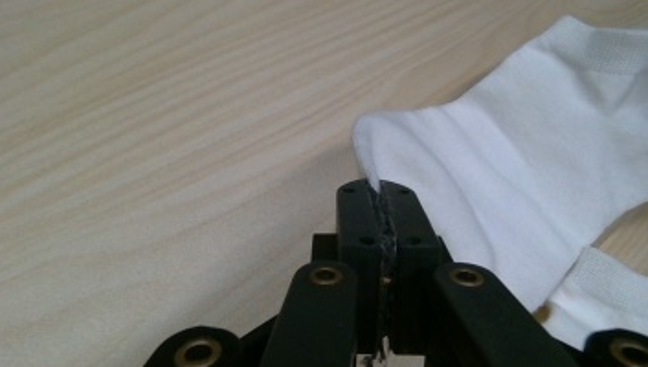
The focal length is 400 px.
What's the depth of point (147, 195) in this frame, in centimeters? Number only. 14.5
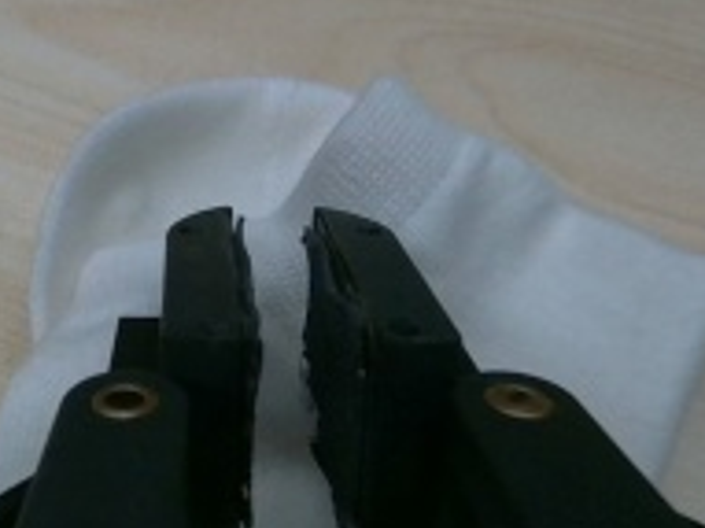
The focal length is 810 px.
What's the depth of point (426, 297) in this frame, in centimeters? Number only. 8.0
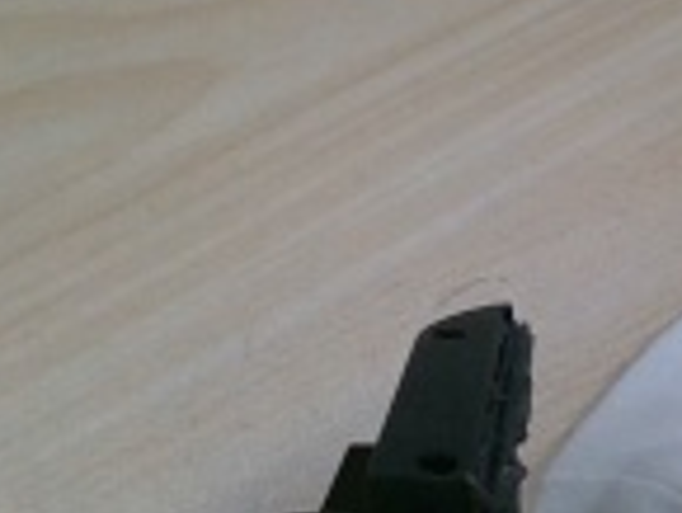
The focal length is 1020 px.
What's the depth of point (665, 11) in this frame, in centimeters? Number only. 19.3
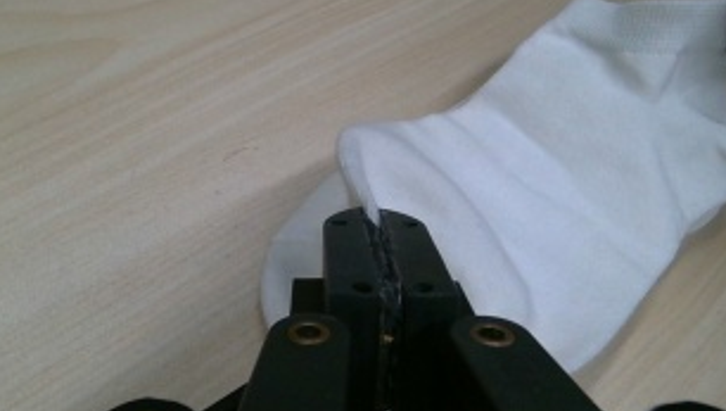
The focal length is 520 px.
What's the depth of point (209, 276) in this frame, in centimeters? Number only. 14.0
